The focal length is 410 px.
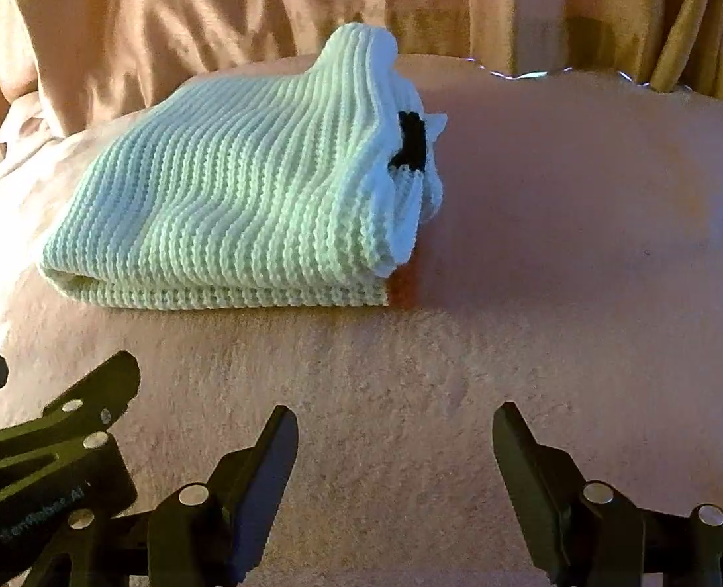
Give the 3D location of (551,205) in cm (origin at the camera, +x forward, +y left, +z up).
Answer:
(22.4, -11.4, 5.5)

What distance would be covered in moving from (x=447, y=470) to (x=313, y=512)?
0.048 meters

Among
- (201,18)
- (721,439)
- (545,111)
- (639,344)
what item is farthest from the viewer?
(201,18)

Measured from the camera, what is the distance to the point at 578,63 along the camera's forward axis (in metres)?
0.431

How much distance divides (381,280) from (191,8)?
0.485 meters

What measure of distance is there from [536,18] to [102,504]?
1.778 ft

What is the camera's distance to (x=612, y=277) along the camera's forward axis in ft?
0.587

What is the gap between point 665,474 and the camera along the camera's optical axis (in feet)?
0.358

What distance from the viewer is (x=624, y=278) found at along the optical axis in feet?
0.584

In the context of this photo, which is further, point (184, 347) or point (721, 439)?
point (184, 347)

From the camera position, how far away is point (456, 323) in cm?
17.0

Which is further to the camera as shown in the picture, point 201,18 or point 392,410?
point 201,18

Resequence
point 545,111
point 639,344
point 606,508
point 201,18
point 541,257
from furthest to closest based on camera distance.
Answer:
point 201,18 → point 545,111 → point 541,257 → point 639,344 → point 606,508

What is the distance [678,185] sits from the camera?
234mm

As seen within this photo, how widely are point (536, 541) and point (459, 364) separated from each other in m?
0.091

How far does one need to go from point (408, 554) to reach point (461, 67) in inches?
19.42

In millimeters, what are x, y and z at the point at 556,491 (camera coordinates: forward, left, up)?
(70, -39, -40)

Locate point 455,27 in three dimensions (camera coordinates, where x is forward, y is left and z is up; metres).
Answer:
(0.438, -0.112, 0.346)

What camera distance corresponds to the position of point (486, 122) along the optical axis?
12.30 inches

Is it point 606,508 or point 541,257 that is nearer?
point 606,508

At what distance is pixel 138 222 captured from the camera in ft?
0.593

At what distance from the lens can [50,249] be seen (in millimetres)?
172

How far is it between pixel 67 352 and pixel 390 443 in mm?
180
